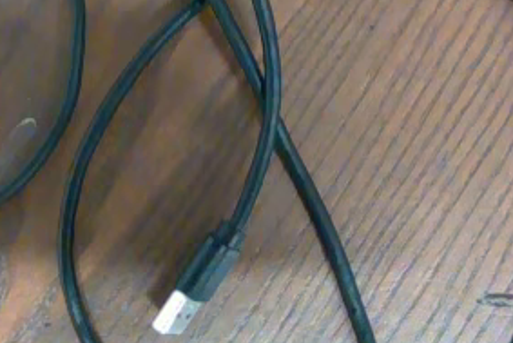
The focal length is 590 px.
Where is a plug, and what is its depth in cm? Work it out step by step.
Location: (207, 271)
Edges: (163, 333), (235, 228)
Span in pixels = sqrt((235 - 163)^2 + (333 - 228)^2) = 127 px
Real span: about 3.4 cm
Depth = focal length * real span / span in pixels = 590 * 3.4 / 127 = 15.8 cm
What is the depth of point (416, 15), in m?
0.178
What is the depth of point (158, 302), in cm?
17.1
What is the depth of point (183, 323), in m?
0.162
